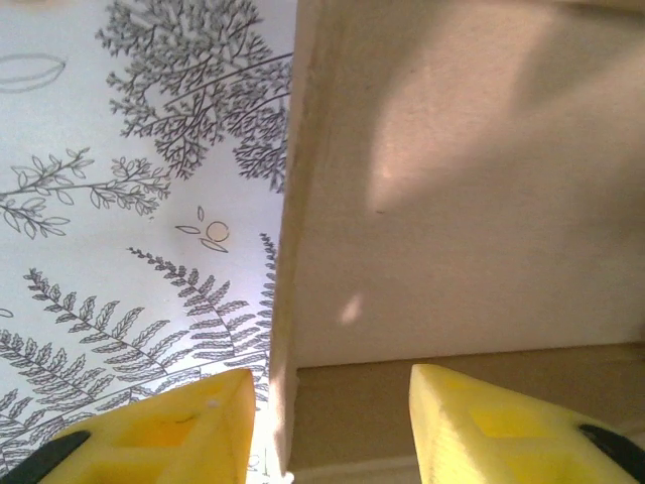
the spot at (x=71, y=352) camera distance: 12.9cm
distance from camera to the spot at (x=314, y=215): 14.0cm
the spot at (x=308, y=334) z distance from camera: 15.8cm
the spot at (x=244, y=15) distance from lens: 11.9cm
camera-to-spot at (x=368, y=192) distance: 14.0cm
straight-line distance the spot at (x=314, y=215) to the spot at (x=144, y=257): 5.9cm
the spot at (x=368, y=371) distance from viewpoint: 16.8cm
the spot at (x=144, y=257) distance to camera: 12.9cm
